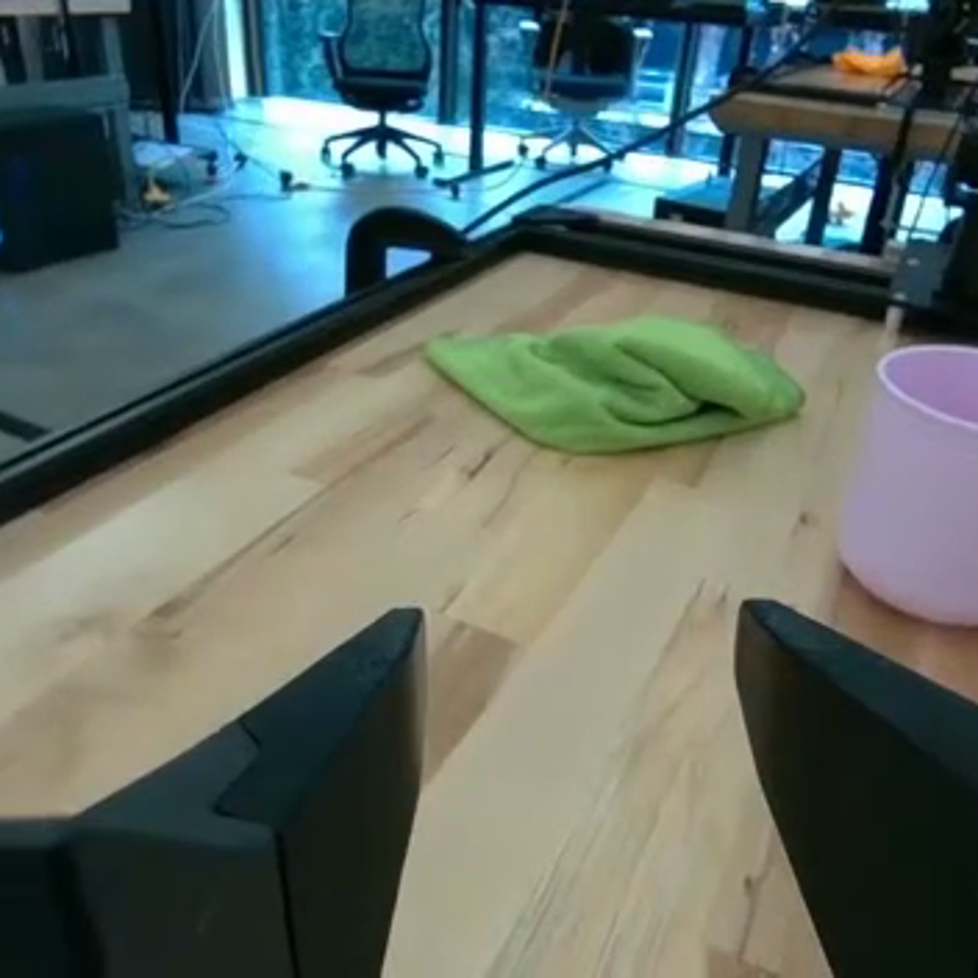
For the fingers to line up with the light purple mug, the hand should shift 151 millimetres right.
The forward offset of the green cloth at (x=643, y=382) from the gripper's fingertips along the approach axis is 354 millimetres.
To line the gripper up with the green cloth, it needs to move 64 millimetres right.
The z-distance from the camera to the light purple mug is 308 millimetres.
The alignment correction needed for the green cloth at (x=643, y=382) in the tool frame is 64 millimetres right and 51 millimetres down.
